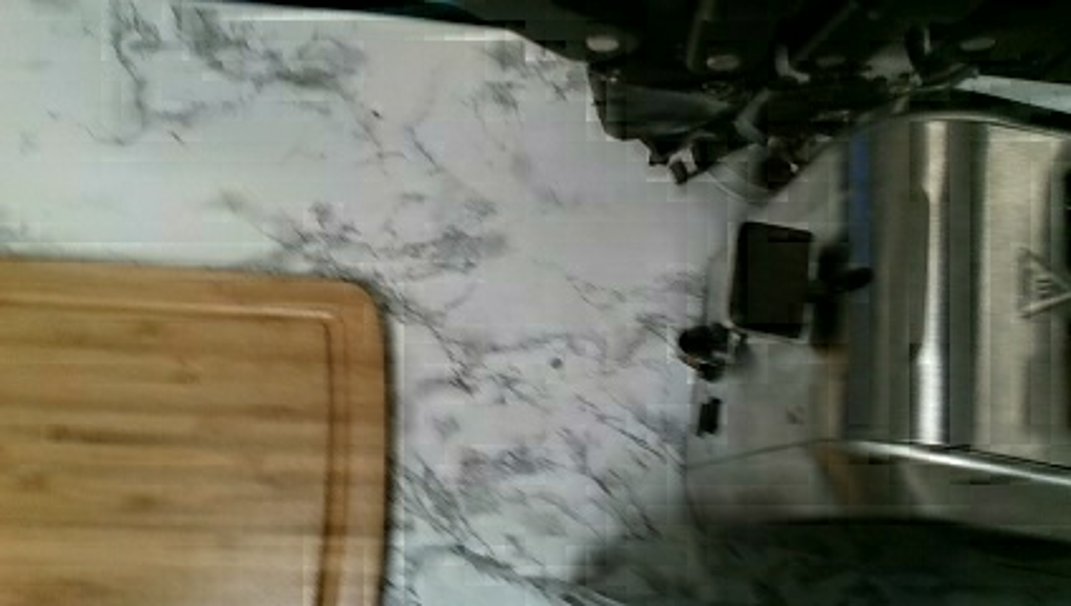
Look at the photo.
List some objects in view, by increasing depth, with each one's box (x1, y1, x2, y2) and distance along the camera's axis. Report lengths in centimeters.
silver metal toaster: [682, 111, 1071, 538], 24.4 cm
wooden cutting board: [0, 263, 386, 606], 35.7 cm

